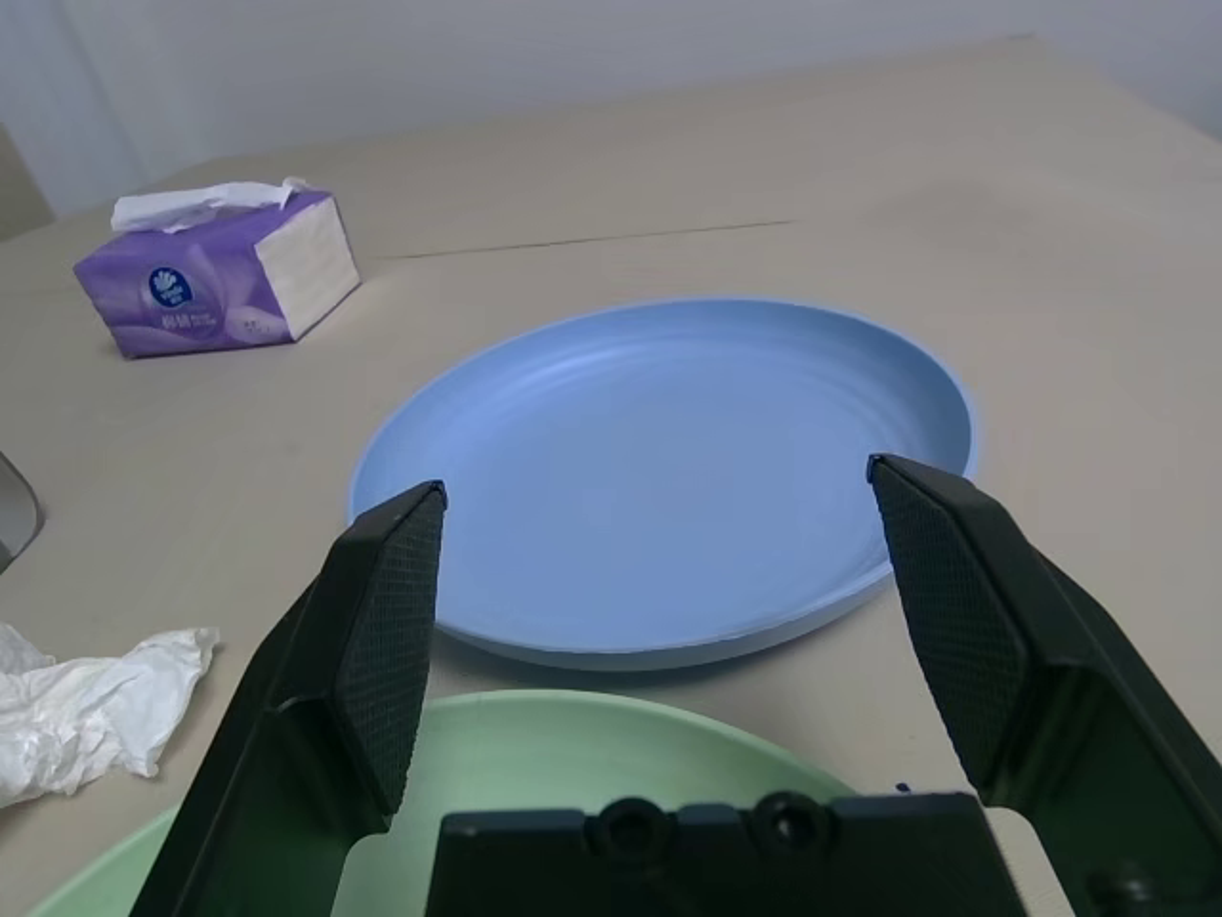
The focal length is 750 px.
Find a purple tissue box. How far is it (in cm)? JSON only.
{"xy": [249, 277], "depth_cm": 40.4}
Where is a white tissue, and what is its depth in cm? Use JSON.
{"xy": [172, 211], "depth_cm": 43.8}
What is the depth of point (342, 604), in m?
0.090
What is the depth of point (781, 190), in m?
0.532
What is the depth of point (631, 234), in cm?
50.1
